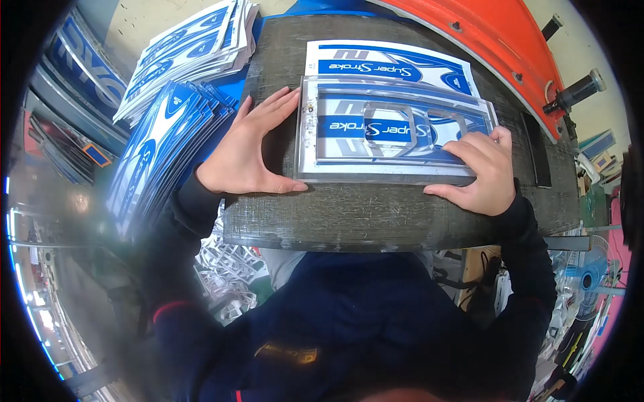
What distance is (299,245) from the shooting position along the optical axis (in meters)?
0.246

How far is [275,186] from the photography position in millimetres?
225

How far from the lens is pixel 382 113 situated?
10.28 inches

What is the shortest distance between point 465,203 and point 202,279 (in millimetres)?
1672

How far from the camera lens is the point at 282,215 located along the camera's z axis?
251 millimetres

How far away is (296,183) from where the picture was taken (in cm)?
23.4

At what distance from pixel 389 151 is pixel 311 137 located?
100mm

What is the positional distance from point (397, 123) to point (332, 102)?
0.093 metres

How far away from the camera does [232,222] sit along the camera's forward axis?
250 mm

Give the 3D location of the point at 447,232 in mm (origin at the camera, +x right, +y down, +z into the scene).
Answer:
(169, 45, 241)

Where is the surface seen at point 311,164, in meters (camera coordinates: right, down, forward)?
(-0.014, -0.043, 0.247)

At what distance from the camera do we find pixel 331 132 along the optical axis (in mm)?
251

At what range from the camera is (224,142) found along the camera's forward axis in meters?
0.216

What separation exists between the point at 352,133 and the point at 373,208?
98 millimetres

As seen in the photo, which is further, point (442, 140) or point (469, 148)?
point (442, 140)

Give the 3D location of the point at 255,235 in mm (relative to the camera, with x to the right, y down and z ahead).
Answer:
(-85, 45, 247)

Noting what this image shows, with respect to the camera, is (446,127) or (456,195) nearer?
(456,195)

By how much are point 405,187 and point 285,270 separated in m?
0.421

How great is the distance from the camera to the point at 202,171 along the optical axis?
0.699 feet

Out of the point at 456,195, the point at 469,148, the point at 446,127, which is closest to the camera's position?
the point at 469,148

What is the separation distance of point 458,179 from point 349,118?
0.543 feet

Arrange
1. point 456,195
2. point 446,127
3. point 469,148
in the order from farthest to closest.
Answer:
point 446,127 → point 456,195 → point 469,148
